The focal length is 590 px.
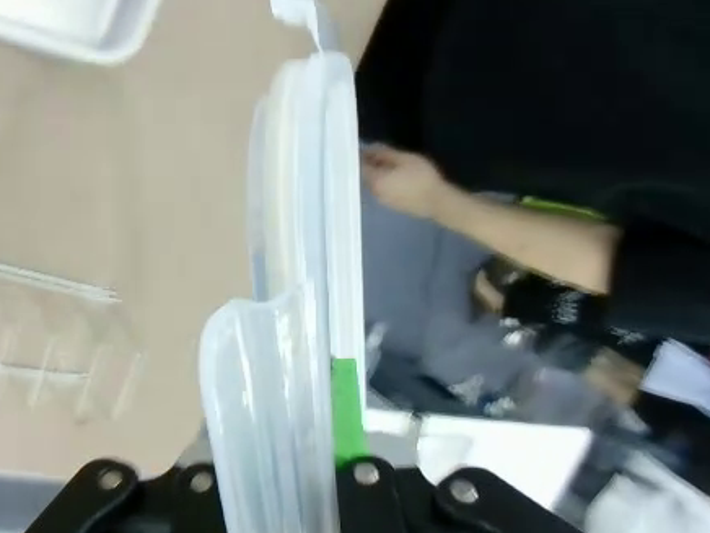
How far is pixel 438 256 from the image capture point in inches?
92.17

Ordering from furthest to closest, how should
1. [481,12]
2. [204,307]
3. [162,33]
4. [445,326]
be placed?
[445,326] → [481,12] → [204,307] → [162,33]

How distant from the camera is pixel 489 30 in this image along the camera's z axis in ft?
2.16

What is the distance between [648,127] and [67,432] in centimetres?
65.6

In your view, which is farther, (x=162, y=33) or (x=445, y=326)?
(x=445, y=326)

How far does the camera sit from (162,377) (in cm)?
57.6

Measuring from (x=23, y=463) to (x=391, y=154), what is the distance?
0.60m

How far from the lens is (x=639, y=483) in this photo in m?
2.54

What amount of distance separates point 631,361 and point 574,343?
0.28 metres

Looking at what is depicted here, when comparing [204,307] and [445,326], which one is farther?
[445,326]

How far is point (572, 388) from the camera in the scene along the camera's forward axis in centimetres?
334.5

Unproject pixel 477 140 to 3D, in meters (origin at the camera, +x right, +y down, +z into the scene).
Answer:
(0.149, -0.150, 0.696)

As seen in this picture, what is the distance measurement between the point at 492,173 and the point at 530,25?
0.18 m

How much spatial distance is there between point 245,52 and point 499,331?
257.6 centimetres

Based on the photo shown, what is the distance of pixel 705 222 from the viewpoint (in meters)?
0.53

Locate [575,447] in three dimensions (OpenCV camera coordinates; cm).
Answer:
(62.7, 50.4, 154.6)

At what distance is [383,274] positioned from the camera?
216.2 centimetres

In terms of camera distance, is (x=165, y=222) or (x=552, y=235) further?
(x=552, y=235)

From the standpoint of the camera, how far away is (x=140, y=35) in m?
0.39

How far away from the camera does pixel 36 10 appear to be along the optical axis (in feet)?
1.25

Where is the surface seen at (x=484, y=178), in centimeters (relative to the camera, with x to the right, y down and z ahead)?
(16.1, -10.8, 71.9)

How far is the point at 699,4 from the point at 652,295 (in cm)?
31.7

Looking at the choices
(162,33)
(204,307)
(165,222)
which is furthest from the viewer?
(204,307)
